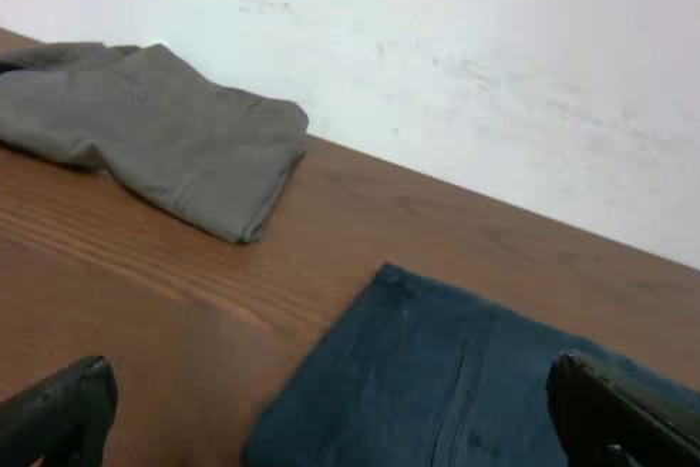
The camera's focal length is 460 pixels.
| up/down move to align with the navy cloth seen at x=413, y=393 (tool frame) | 17cm down |
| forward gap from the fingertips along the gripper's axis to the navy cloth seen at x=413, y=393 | 15cm |
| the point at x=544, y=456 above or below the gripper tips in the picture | below |
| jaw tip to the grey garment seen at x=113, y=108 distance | 41cm |
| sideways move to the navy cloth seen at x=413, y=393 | 5cm right |
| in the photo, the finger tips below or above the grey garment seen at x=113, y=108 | below |
